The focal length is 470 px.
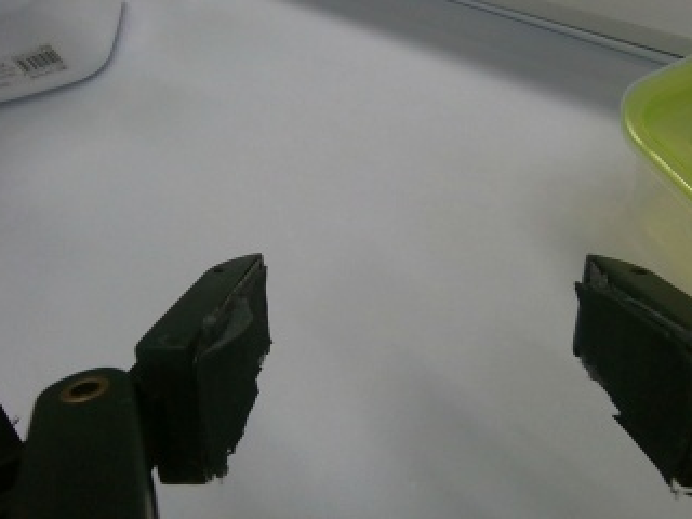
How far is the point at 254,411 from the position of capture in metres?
0.179

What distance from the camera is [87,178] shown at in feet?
0.904

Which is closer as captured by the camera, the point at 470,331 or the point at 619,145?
the point at 470,331

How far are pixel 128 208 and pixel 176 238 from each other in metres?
0.040

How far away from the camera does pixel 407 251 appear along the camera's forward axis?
198 mm

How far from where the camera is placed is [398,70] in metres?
0.260

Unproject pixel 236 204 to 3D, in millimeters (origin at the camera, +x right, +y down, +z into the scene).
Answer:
(-53, -27, 237)

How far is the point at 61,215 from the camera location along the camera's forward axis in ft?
0.866

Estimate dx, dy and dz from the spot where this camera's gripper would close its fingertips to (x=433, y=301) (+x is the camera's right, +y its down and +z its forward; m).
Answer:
(0.017, 0.010, 0.072)

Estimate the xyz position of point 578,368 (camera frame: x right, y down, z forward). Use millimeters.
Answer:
(80, 38, 156)

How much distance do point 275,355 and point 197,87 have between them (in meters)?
0.191

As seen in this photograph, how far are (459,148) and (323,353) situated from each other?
116mm

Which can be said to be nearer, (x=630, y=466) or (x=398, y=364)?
(x=630, y=466)

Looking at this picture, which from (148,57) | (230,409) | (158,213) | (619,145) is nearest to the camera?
(230,409)

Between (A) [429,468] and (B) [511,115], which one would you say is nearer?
(A) [429,468]

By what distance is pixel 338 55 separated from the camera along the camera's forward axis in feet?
0.921

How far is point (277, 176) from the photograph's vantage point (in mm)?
241

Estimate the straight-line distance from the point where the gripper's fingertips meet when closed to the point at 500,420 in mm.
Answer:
73

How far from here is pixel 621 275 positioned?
0.083 metres

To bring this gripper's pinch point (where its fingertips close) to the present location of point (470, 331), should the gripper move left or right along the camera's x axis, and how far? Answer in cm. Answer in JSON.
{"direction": "right", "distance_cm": 2.9}

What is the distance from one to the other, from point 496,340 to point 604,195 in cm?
8.0

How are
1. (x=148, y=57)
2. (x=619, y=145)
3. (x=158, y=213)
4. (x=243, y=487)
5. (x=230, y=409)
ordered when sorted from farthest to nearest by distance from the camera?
(x=148, y=57)
(x=158, y=213)
(x=619, y=145)
(x=243, y=487)
(x=230, y=409)

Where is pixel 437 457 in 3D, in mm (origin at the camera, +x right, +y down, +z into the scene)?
(31, 66, 154)

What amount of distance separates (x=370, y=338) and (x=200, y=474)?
115 mm

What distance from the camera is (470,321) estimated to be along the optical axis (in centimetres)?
17.5

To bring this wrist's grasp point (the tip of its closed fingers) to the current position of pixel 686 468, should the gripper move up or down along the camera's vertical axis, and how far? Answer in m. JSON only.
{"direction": "down", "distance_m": 0.025}

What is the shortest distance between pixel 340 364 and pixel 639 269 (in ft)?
0.381
